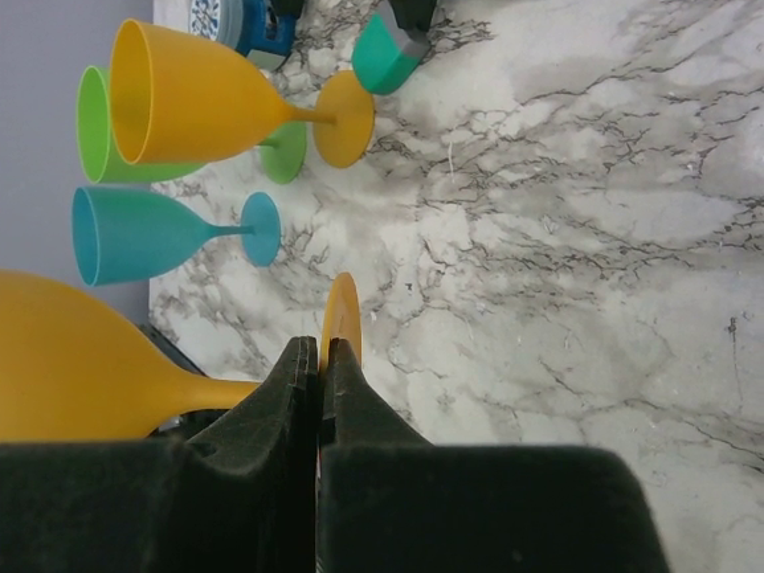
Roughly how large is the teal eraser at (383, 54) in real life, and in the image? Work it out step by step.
Actual size ≈ 4.6 cm
Edge pixels: (361, 82), (403, 29)
Apparent size = √((403 − 361)² + (82 − 29)²) = 68 px
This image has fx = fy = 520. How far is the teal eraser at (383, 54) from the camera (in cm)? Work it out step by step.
Distance from the camera = focal length × actual size / apparent size = 520 × 4.6 / 68 = 35.2 cm
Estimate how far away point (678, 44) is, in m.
0.234
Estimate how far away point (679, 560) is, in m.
0.253
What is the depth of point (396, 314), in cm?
38.9
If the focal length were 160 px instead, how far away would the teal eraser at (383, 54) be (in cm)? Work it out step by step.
Distance from the camera = focal length × actual size / apparent size = 160 × 4.6 / 68 = 10.8 cm
